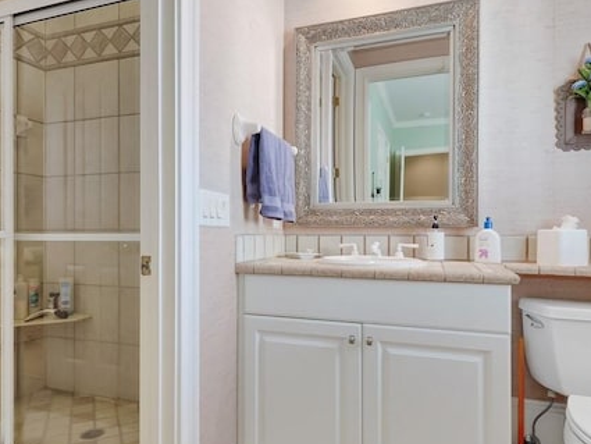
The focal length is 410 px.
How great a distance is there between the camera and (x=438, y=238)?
1.75m

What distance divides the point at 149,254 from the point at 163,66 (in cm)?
52

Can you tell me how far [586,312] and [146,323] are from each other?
1425 mm

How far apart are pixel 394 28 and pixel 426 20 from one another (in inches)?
5.3

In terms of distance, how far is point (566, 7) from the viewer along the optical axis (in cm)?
175

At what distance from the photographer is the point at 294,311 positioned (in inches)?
54.5

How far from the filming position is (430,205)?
1.84 m

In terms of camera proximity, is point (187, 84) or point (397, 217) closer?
point (187, 84)

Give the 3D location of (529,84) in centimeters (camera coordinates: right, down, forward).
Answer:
(96, -56, 177)

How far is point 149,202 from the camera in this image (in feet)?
3.67

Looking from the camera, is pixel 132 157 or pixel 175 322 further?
pixel 132 157

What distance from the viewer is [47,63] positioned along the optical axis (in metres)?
1.87

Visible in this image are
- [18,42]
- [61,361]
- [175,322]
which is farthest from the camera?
[61,361]

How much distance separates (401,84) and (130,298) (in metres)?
1.57

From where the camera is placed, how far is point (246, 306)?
1.44 m

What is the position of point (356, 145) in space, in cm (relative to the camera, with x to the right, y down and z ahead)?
(28, -36, 197)

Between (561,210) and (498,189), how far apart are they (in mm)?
242

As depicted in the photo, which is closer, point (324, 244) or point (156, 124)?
point (156, 124)

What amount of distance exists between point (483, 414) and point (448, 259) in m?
0.73

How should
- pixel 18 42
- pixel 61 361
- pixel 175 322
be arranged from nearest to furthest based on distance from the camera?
pixel 175 322 → pixel 18 42 → pixel 61 361

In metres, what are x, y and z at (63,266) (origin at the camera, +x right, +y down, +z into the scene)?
(-1.10, 0.21, 1.84)

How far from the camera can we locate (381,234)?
190 centimetres

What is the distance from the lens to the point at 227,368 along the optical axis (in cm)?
137
